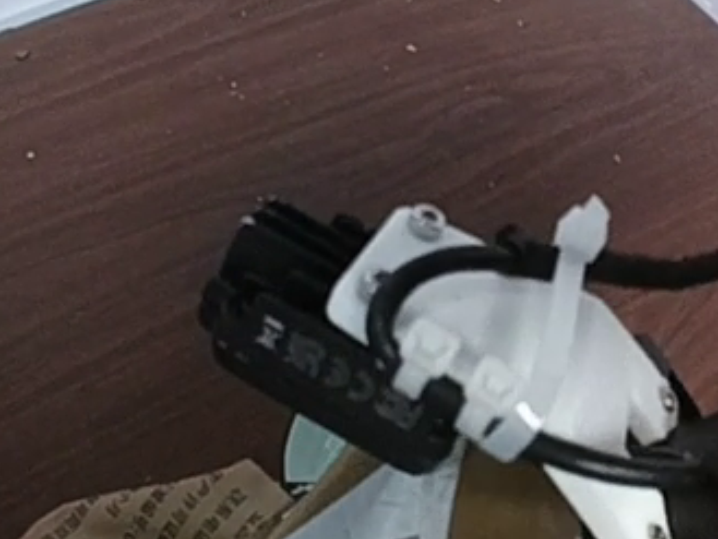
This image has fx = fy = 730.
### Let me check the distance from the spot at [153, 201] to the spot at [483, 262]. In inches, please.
13.5

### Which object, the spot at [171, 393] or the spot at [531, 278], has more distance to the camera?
spot at [171, 393]

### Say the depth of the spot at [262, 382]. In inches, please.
5.1

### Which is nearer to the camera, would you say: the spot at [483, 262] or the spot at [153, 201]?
spot at [483, 262]

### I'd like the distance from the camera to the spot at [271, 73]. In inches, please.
19.8

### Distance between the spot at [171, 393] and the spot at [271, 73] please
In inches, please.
9.6

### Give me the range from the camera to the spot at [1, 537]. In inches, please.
12.4

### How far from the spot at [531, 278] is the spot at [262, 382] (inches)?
2.0

